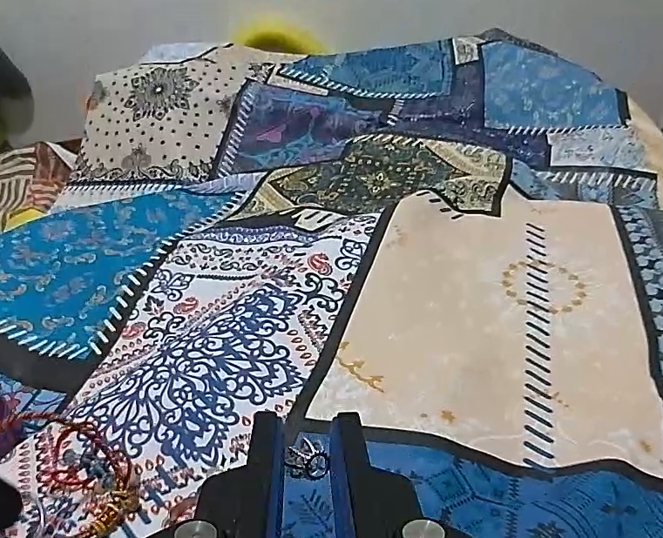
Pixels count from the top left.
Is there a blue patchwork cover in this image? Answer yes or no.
yes
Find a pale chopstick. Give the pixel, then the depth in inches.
no pale chopstick in view
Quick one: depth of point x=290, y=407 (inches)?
8.8
